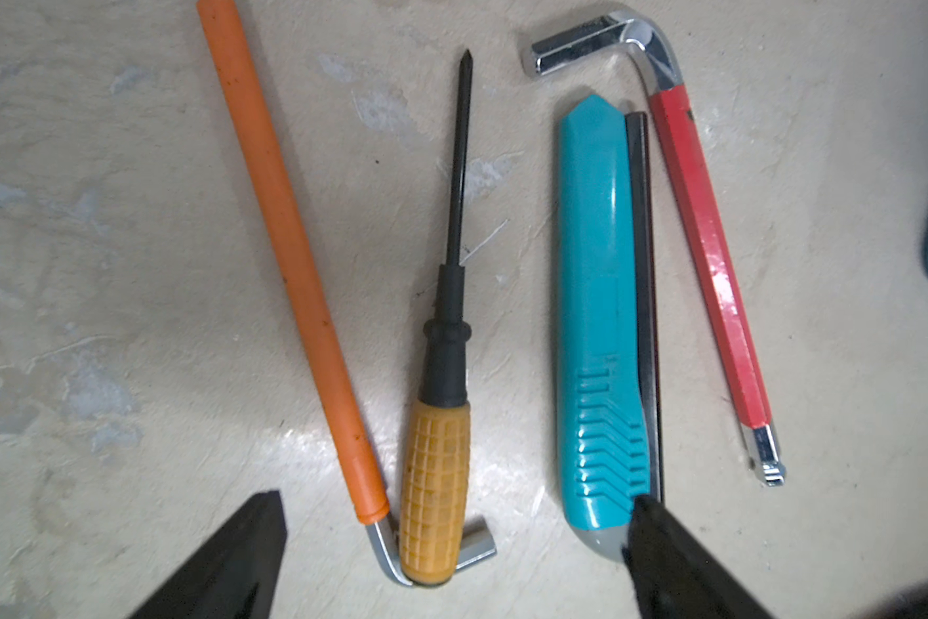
<question>How far ahead along the tool axis is the amber-handled screwdriver near (435, 478) from the TCP in meters? Digits only.</question>
<answer>0.034</answer>
<question>Determine the left-right offset of the teal utility knife near (605, 360) from the fingertips. Report lengths in meters.</question>
<answer>0.054 to the right</answer>
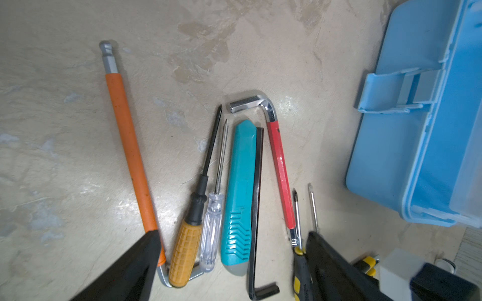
<question>How far ahead along the tool axis is the yellow-handled screwdriver near (186, 246) from the TCP in meters? Digits only.</question>
<answer>0.037</answer>
<question>Determine the left-right offset of the yellow-handled screwdriver near (186, 246) from the fingertips. Report lengths in meters.</question>
<answer>0.039 to the left</answer>
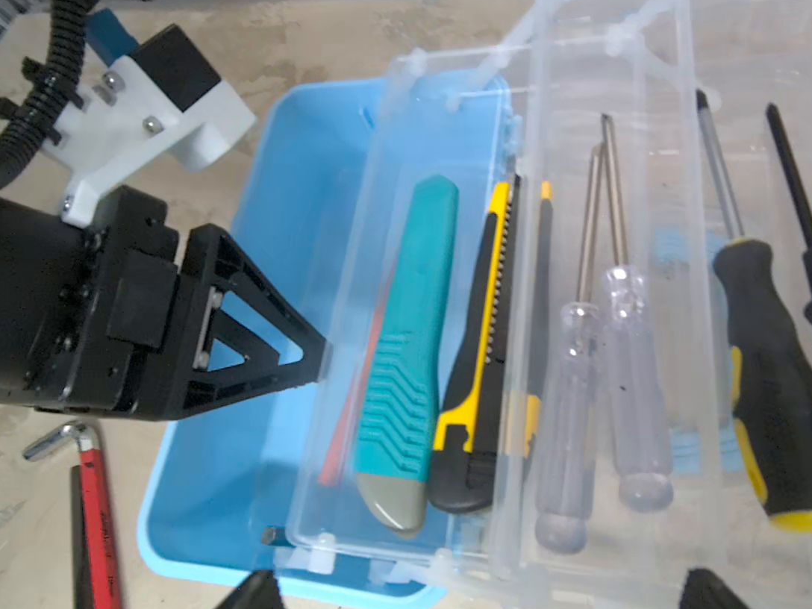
<question>How far ahead along the tool axis is the teal utility knife near (395, 422) from the TCP in meters? Digits only.</question>
<answer>0.104</answer>
<question>Determine the left-right offset of the teal utility knife near (395, 422) from the fingertips. Report lengths in meters.</question>
<answer>0.032 to the left</answer>
